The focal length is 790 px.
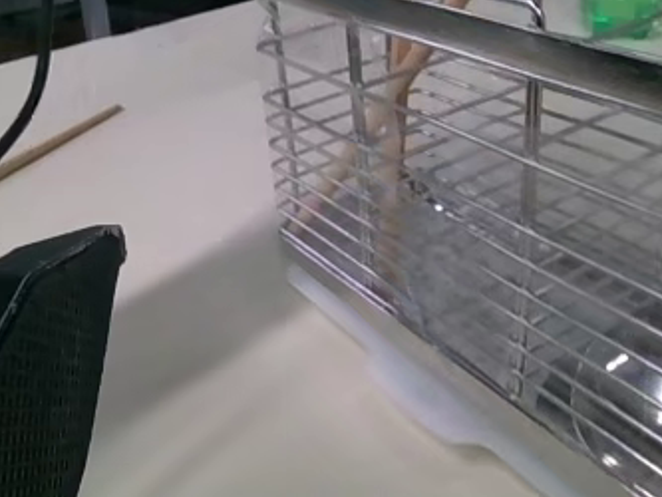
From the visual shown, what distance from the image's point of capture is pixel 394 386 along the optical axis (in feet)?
0.948

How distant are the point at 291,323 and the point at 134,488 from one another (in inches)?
3.85

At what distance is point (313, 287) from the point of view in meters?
0.340

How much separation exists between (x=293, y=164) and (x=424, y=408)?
0.373 feet

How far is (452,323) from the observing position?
11.01 inches

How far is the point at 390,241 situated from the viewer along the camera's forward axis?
29.5cm

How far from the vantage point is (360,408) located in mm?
280

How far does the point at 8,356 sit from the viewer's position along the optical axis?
2.61 inches

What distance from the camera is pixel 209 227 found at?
401mm

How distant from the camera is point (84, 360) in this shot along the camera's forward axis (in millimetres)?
85

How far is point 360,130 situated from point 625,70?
121 mm

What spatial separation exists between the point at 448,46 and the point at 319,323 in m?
0.155

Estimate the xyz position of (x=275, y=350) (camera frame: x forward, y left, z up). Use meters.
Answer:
(0.312, 0.022, -0.040)

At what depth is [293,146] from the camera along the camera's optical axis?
32.1cm

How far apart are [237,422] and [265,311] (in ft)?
0.218

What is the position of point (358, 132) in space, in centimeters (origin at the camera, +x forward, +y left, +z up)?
(27.4, -1.0, 4.1)

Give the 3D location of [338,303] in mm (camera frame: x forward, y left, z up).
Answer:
(329, -3, -22)
